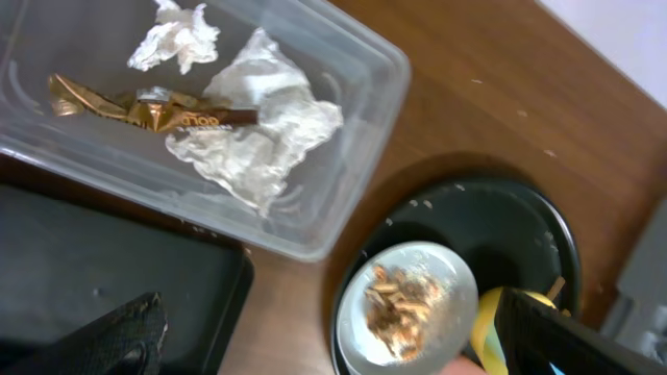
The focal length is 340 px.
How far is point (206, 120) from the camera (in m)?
0.287
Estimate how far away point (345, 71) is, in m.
0.345
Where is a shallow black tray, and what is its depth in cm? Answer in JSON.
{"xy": [487, 217], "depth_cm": 42.9}
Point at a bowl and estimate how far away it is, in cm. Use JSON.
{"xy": [420, 256], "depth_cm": 40.8}
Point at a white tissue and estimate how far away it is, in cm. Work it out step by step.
Location: (244, 157)
Endpoints: (211, 179), (301, 72)
Span in the image = sqrt((301 - 211)^2 + (179 - 72)^2) = 140 px
True span ≈ 13.4 cm
Distance = focal length * true span / span in the image = 340 * 13.4 / 140 = 32.5 cm
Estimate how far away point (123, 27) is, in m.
0.294
